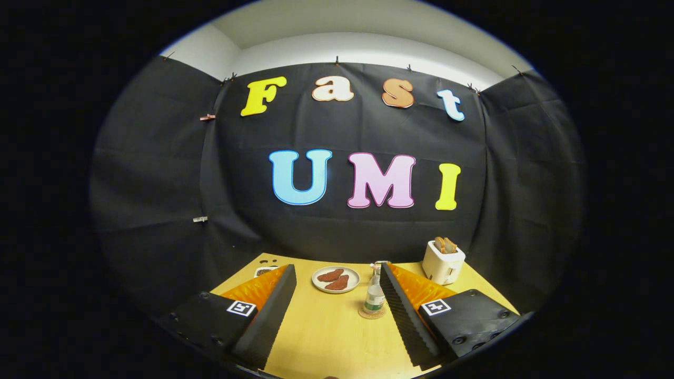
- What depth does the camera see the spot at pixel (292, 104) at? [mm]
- approximately 824mm
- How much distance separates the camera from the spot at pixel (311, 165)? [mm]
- approximately 845mm
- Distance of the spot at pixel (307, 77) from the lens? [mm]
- approximately 808mm
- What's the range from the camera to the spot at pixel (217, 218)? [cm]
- approximately 83.1cm
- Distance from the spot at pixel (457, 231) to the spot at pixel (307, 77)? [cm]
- approximately 145.7cm
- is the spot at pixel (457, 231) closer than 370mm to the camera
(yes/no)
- no
